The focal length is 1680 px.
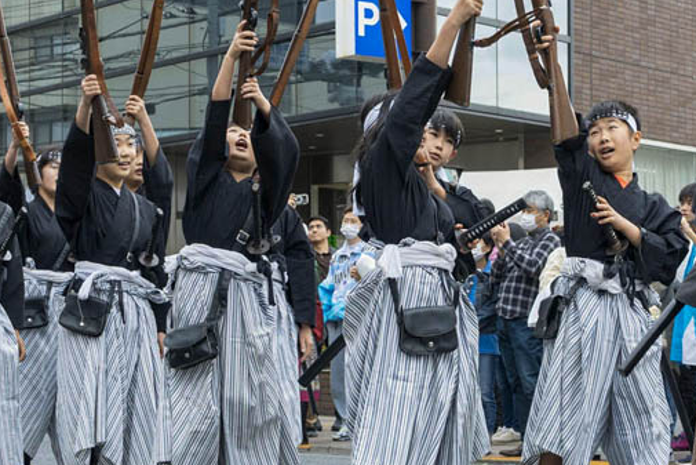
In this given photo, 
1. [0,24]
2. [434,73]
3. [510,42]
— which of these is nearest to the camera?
[434,73]

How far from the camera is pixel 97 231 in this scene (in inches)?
315

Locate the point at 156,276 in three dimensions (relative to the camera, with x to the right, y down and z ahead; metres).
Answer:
(-0.94, 0.22, 8.32)

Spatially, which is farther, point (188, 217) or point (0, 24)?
point (0, 24)

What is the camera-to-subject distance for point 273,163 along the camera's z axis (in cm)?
673

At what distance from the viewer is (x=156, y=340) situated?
26.6 ft

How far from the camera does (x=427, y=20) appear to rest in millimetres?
11440

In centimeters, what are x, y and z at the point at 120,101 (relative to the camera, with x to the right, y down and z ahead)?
(-307, -177, 2270)

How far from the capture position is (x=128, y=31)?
74.1 ft

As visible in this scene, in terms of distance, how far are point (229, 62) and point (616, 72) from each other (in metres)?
14.4

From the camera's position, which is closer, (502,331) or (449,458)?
(449,458)

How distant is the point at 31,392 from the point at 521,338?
465cm

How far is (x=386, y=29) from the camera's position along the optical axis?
283 inches

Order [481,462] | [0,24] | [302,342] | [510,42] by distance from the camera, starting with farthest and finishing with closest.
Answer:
[510,42] → [481,462] → [0,24] → [302,342]

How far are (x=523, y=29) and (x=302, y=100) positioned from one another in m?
12.9

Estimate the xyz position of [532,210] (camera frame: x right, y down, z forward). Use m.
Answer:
(1.30, -0.16, 11.82)

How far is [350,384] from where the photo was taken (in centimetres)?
634

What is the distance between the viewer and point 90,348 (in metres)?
8.04

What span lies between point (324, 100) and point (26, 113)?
7.36 m

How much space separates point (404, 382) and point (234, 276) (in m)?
0.99

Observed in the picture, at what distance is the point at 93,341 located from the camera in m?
8.05

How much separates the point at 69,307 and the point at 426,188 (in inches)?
93.1

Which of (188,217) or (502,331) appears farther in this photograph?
(502,331)
